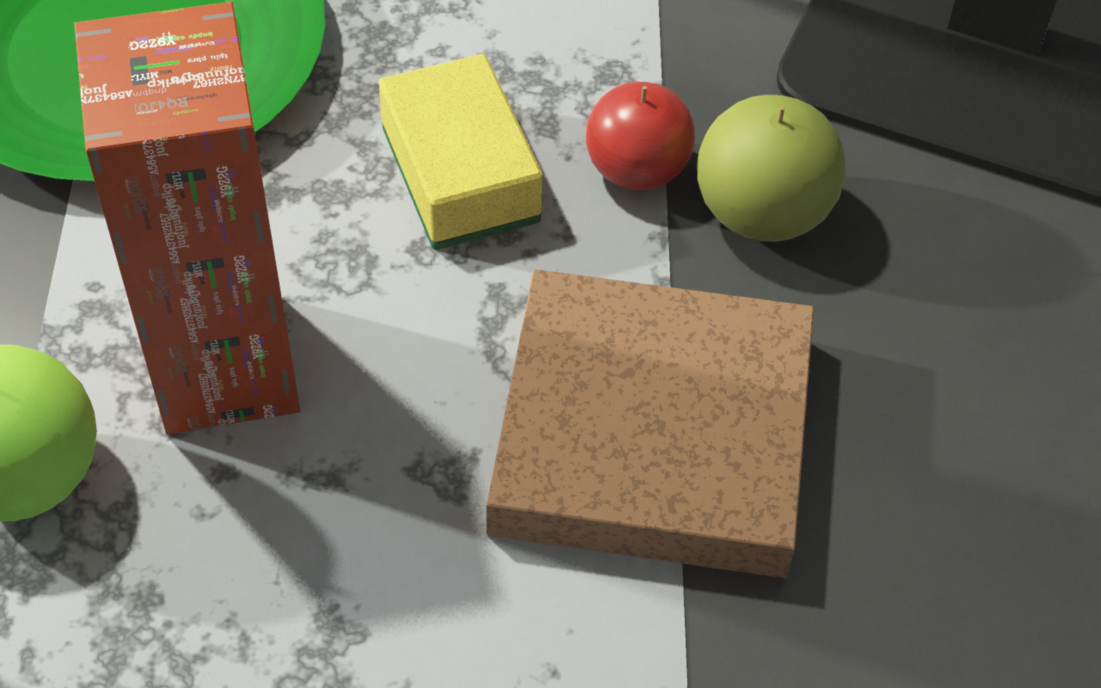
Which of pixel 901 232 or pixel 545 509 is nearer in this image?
pixel 545 509

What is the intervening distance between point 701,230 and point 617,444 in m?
0.170

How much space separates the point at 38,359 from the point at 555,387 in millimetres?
246

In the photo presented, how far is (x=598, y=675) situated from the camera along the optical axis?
0.816 meters

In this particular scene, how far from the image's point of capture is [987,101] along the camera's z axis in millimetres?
1020

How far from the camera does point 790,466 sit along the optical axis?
2.785 ft

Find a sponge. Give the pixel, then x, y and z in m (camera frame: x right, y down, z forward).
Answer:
[460,151], at (-0.048, -0.103, 0.947)

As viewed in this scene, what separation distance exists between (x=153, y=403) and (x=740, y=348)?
0.297 m

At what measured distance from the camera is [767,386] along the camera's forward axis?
0.876m

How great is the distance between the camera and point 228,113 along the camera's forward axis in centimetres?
72.7

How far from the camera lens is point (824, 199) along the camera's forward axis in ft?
3.045

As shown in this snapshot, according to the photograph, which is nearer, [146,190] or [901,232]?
[146,190]

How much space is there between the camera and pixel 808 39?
1.047m

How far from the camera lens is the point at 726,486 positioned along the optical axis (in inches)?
33.14

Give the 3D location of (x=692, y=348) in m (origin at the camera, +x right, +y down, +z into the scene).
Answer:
(0.071, 0.002, 0.888)

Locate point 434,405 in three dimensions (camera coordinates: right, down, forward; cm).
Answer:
(-5.9, 3.1, 90.0)

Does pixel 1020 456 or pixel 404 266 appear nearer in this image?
pixel 1020 456

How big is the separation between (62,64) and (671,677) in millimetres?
508
